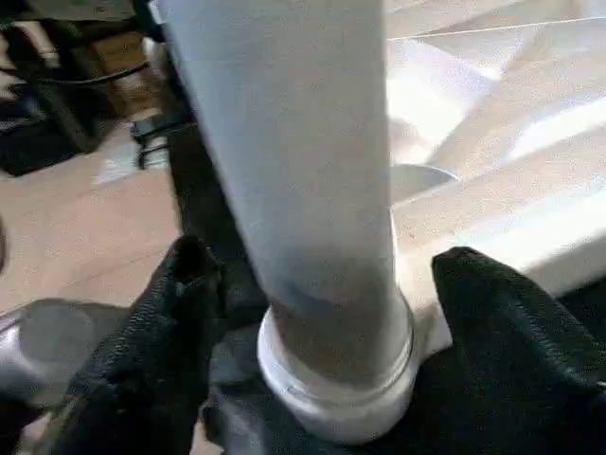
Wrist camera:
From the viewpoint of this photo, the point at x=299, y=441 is 181 millimeters away.
